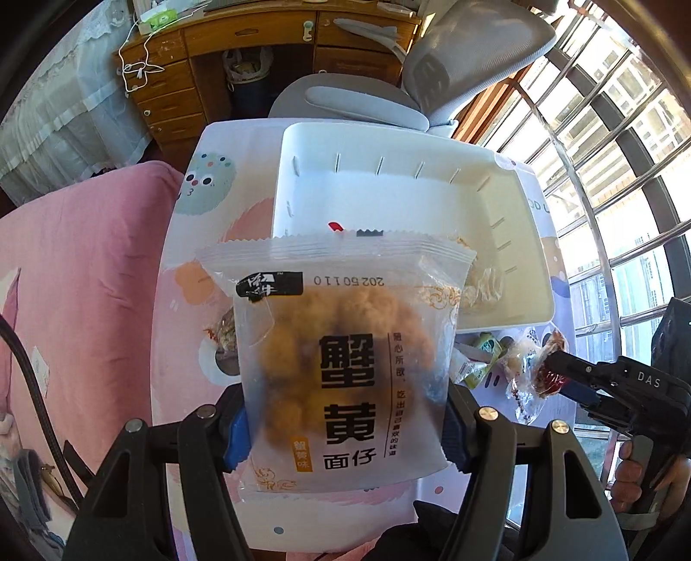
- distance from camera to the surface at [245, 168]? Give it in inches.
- 13.7 inches
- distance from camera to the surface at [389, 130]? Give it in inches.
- 11.1 inches
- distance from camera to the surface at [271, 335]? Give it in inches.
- 3.3 inches
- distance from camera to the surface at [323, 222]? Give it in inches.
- 13.1 inches
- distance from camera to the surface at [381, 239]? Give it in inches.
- 3.6 inches
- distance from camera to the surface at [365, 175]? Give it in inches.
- 14.2 inches
